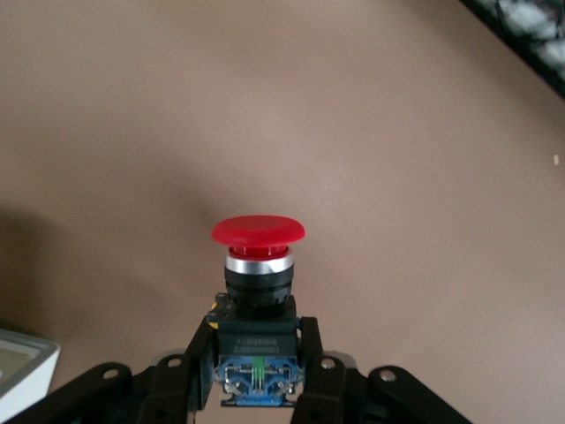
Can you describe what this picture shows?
A black gripper is holding a red-capped push button with a blue part at its base, in front of a plain beige-brown surface.
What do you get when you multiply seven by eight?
Seven multiplied by eight is fifty-six.
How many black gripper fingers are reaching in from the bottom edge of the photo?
Two fingers
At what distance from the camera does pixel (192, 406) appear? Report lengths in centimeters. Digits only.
11.1
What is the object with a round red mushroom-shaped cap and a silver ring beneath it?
Button
